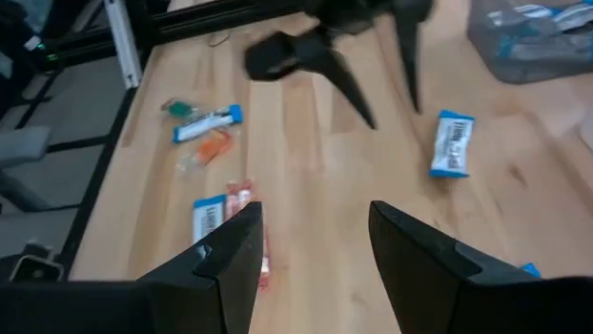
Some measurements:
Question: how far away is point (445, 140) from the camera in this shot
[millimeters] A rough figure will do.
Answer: 301 mm

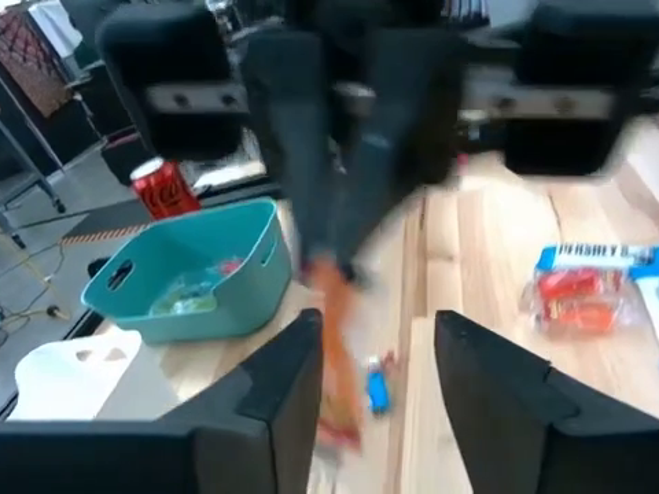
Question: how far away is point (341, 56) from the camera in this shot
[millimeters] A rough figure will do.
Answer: 156 mm

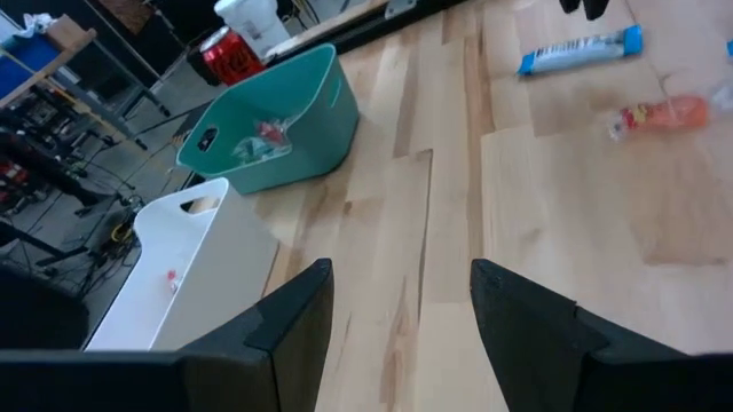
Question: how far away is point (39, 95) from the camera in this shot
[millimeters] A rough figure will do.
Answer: 3841 mm

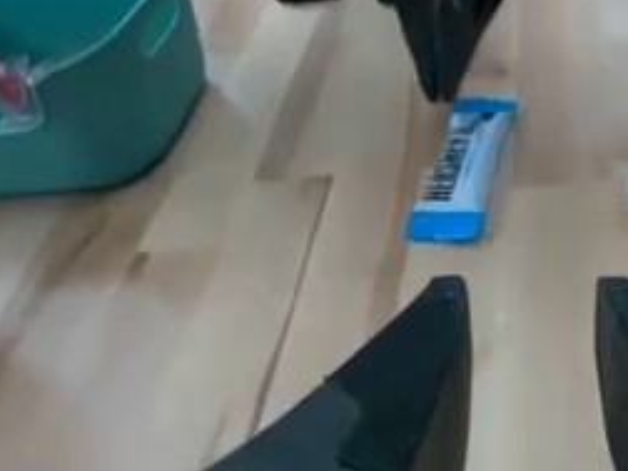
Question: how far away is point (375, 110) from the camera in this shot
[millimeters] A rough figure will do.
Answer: 424 mm

